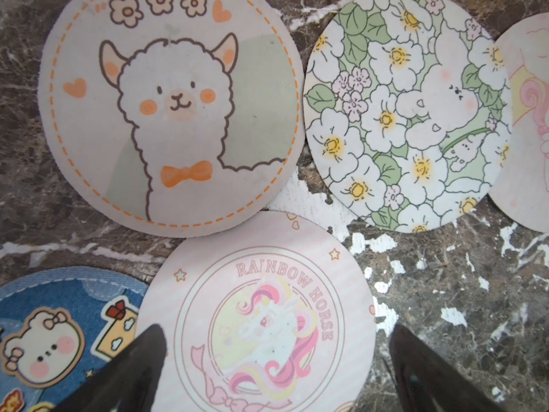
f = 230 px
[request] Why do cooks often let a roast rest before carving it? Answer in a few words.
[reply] To keep the juices in.
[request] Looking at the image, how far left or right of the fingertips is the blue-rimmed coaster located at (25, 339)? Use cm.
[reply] 16.8 cm to the left
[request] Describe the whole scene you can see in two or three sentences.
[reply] Several round discs with cute cartoon prints lie on a dark, marbled surface with white patches. Their designs include animals and flowers, and some discs are cut off by the edge of the view. Two dark, blurry gripper fingers show at the bottom.
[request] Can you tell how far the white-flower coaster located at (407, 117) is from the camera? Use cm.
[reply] 18.6 cm
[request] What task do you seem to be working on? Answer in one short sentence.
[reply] I seem to be handling or sorting round, coaster-like discs on a table.
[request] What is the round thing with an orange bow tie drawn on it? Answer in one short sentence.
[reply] It looks like a coaster with a cartoon alpaca or llama on it.
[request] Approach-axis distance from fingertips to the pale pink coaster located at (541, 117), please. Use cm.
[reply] 15.0 cm
